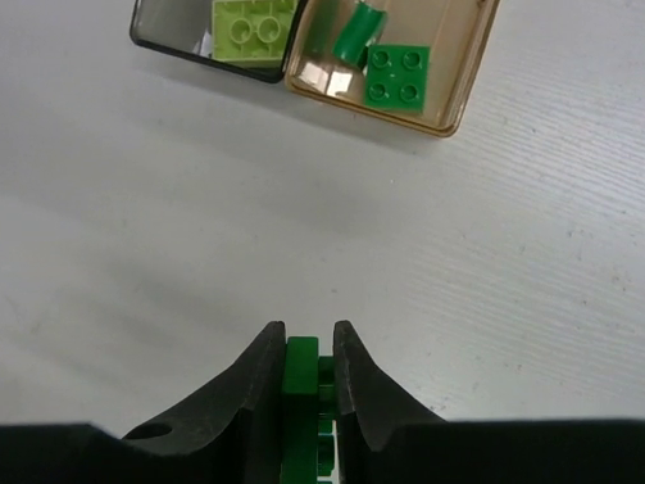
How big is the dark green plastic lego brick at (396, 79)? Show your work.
Actual size ≈ 3.3 cm
Edge pixels: (394, 111), (399, 44)
Size in pixels = √((399 - 394)² + (111 - 44)²) = 67 px
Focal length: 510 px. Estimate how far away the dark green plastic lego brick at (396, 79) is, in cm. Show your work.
Distance from the camera = focal length × actual size / size in pixels = 510 × 3.3 / 67 = 25.1 cm
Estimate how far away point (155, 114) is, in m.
0.310
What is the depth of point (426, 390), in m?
0.306
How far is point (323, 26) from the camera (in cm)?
27.1
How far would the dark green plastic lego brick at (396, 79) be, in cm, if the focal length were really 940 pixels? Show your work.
Distance from the camera = focal length × actual size / size in pixels = 940 × 3.3 / 67 = 46.3 cm
